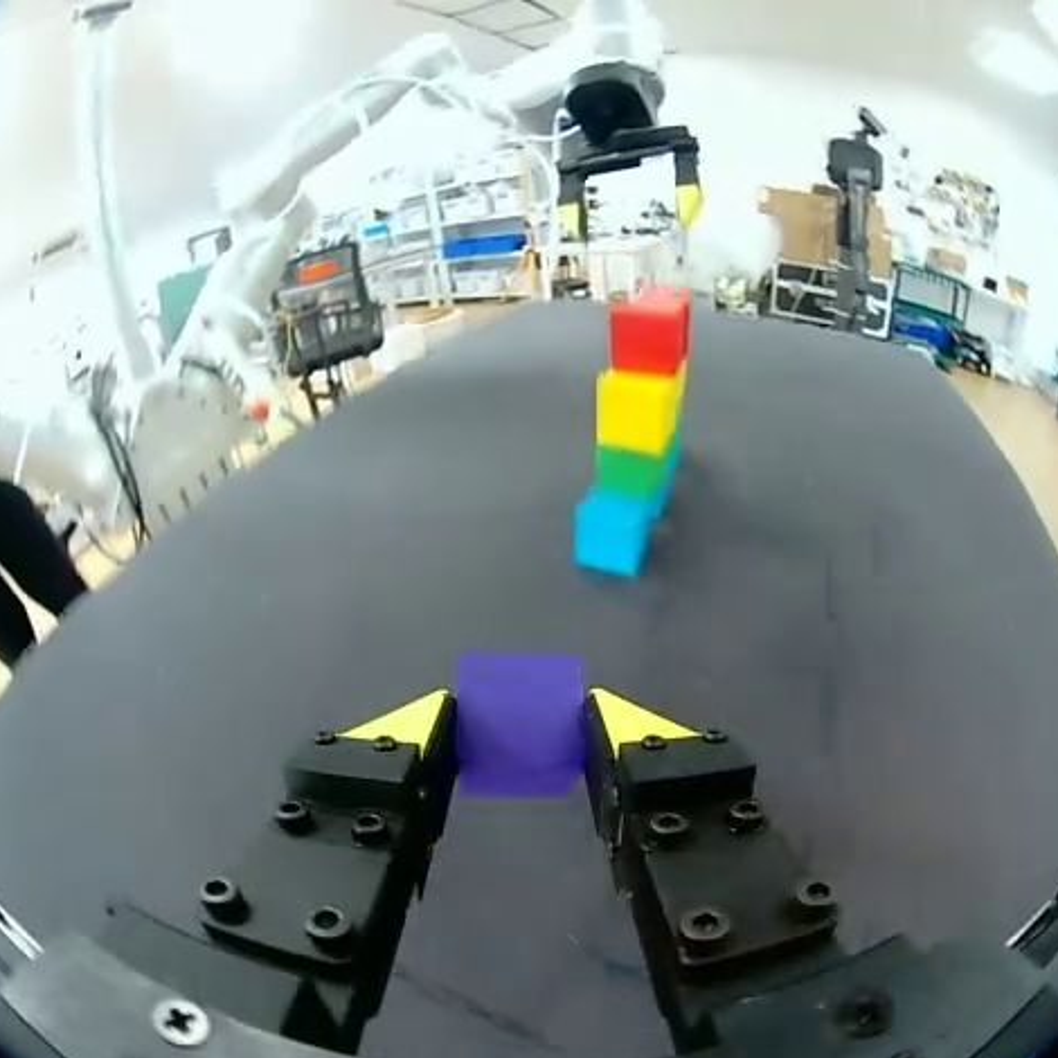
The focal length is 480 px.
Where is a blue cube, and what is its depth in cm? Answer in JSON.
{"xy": [615, 523], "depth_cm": 21.8}
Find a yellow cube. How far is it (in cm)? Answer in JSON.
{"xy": [640, 406], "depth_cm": 20.1}
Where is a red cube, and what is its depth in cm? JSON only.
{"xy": [649, 325], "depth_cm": 18.6}
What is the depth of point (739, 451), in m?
0.32
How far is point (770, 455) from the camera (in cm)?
31.0
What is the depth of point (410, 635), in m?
0.21
